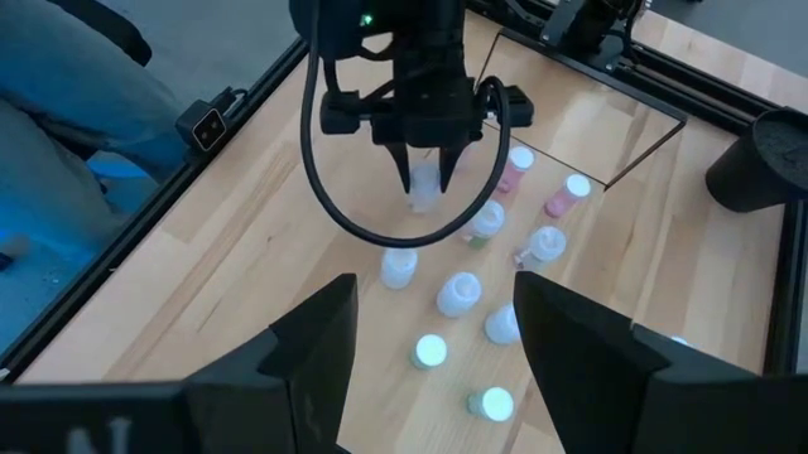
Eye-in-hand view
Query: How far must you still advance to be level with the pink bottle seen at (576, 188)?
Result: 32.9 cm in the pointing direction.
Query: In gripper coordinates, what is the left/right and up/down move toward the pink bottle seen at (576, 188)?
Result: To center the pink bottle seen at (576, 188) on the tool axis, the gripper moves 17.5 cm to the right and 5.9 cm down.
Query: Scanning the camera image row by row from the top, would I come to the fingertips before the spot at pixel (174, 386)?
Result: Yes.
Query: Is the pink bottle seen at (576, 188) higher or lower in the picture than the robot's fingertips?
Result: The pink bottle seen at (576, 188) is higher in the picture.
